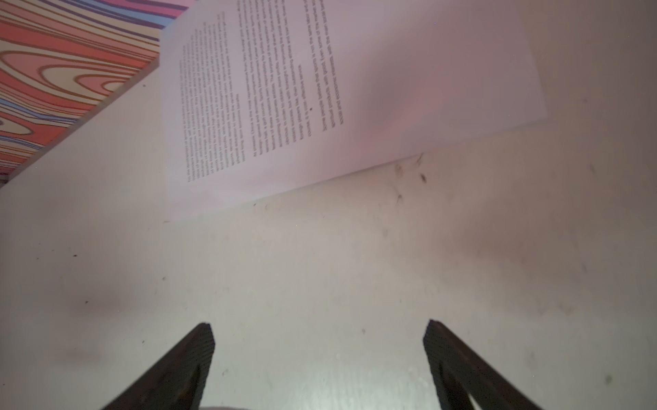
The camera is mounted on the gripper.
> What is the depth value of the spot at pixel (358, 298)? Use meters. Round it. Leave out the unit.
0.15
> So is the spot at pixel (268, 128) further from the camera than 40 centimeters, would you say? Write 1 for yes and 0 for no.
0
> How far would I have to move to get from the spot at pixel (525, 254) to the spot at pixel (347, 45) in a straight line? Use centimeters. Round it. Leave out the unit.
16
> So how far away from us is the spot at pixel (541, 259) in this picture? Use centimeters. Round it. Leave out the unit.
11
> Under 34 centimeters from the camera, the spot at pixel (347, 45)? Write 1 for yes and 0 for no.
1
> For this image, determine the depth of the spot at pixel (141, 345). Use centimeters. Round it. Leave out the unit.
24
